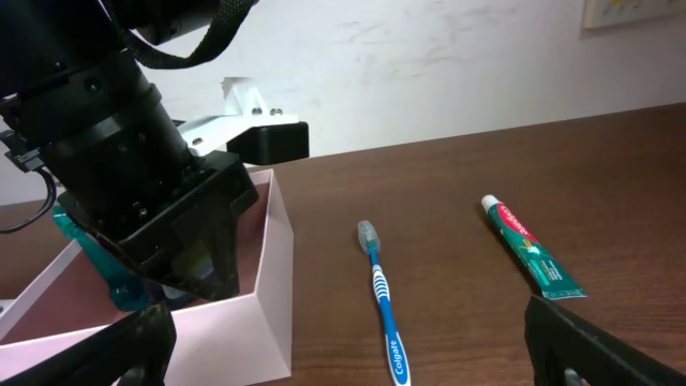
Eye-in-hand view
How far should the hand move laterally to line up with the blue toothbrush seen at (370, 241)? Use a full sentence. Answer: Compared with the fingertips, the blue toothbrush seen at (370, 241) sits off to the side by 3.0 centimeters to the right.
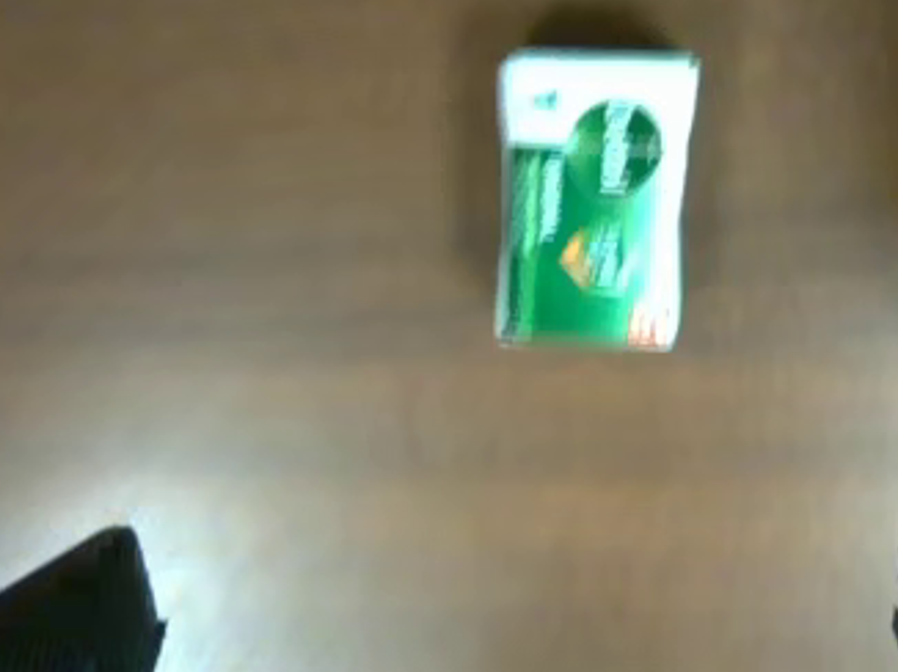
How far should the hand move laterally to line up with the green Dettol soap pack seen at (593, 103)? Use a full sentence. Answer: Compared with the fingertips, the green Dettol soap pack seen at (593, 103) sits off to the side by 1.6 centimeters to the right.
